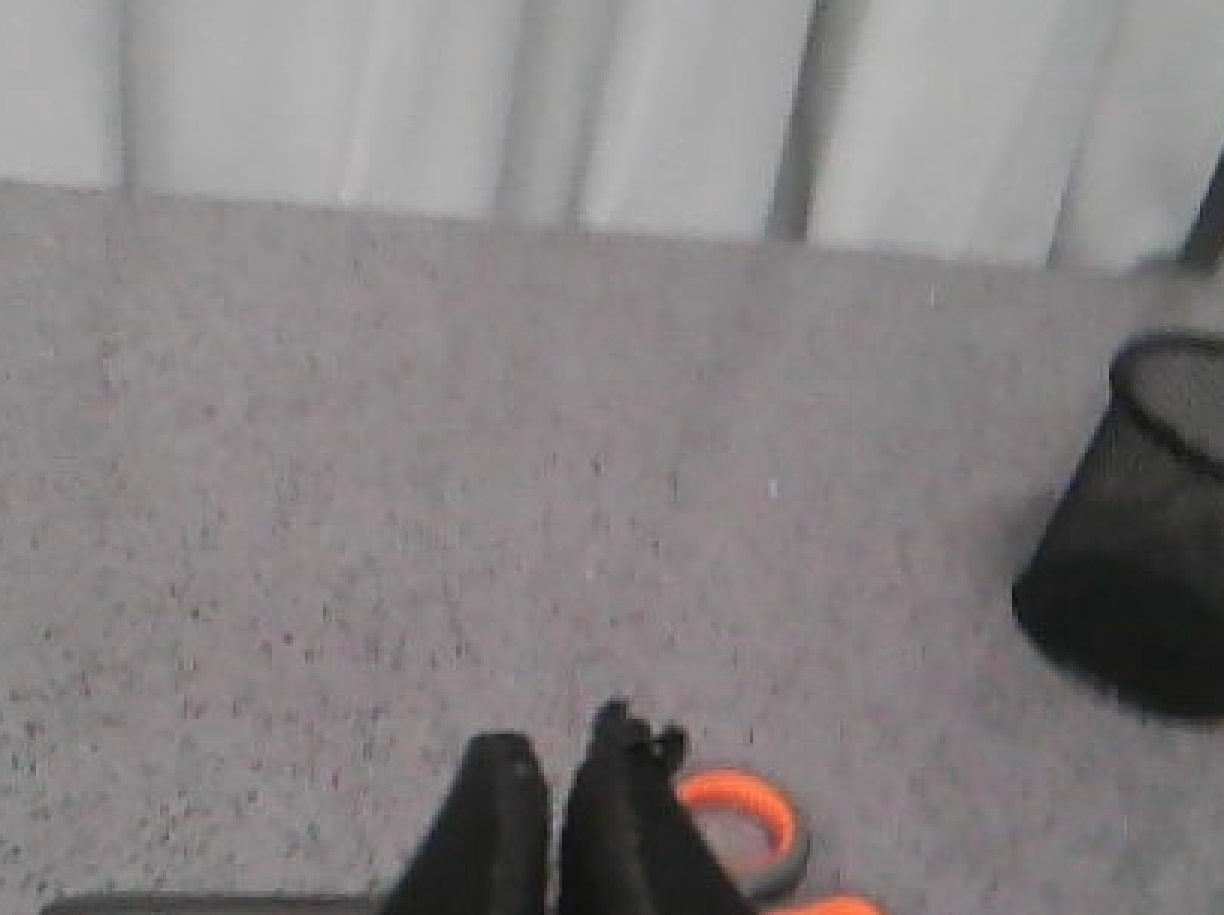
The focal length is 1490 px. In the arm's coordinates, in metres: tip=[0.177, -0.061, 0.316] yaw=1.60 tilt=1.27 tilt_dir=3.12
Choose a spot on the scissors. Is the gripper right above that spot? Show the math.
Scissors: pixel (720, 795)
Spot straight below the gripper: below the image
Offset right in the image ≈ 0.084 m
Offset up in the image ≈ 0.182 m
Image right, in the arm's axes = (cos(yaw), sin(yaw)) = (cos(1.60), sin(1.60)) = (-0.029, 1.000)
Image up, in the arm's axes = (-sin(yaw), cos(yaw)) = (-1.000, -0.029)
Move = offset right × image right + offset up × image up = 0.084 × (-0.029, 1.000) + 0.182 × (-1.000, -0.029) = (-0.184, 0.079) m
New position = tip + move = (0.177, -0.061) + (-0.184, 0.079) = (-0.007, 0.018) m
Distance to move = √((-0.184)² + 0.079²) = 0.200 m
Lined up (within 0.02 m)? 0.200 ≥ 0.02, so no
